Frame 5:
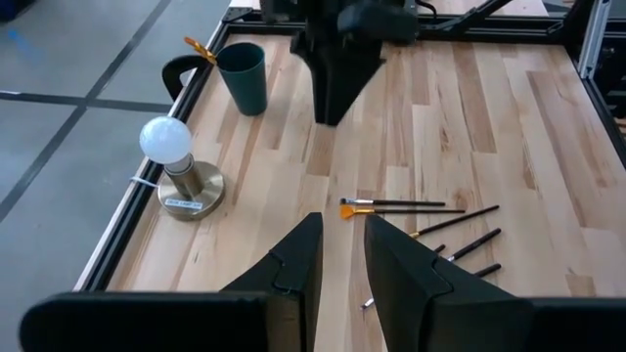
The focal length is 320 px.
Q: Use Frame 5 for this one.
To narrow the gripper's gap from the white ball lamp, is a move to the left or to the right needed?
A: left
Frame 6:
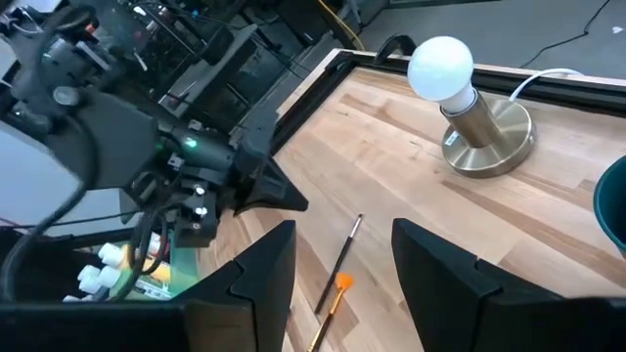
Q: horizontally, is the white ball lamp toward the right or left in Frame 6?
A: right
